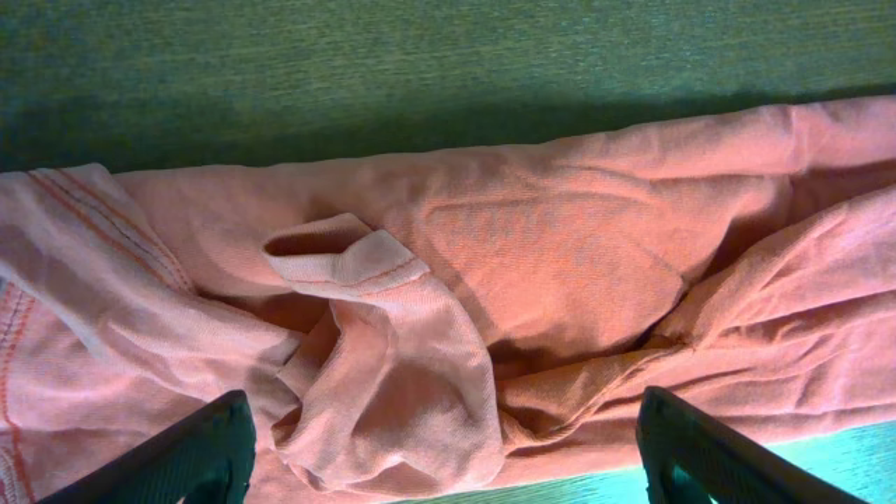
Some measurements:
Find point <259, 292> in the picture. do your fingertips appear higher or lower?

The fingertips are lower in the picture.

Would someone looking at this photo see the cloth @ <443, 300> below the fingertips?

No.

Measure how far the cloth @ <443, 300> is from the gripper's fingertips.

2.0 inches in a straight line.

